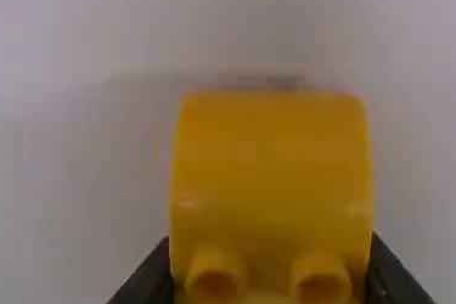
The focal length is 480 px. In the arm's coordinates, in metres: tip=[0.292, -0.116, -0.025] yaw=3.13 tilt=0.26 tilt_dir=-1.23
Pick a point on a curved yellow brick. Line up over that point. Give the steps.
Curved yellow brick: pixel (271, 156)
Where the gripper would land: (269, 259)
Gap right in the picture: about 0.002 m
Gap up in the picture: about 0.027 m
Picture right, in the arm's axes = (cos(yaw), sin(yaw)) = (cos(3.13), sin(3.13)) = (-1.000, 0.012)
Picture up, in the arm's axes = (-sin(yaw), cos(yaw)) = (-0.012, -1.000)
Move = gap right * picture right + gap up * picture up = 0.002 * (-1.000, 0.012) + 0.027 * (-0.012, -1.000) = (-0.002, -0.027) m
Goal = tip + move = (0.292, -0.116) + (-0.002, -0.027) = (0.290, -0.143) m
Distance to move = sqrt((-0.002)^2 + (-0.027)^2) = 0.027 m
Lined up already (within 0.02 m)? 0.027 >= 0.02, so no
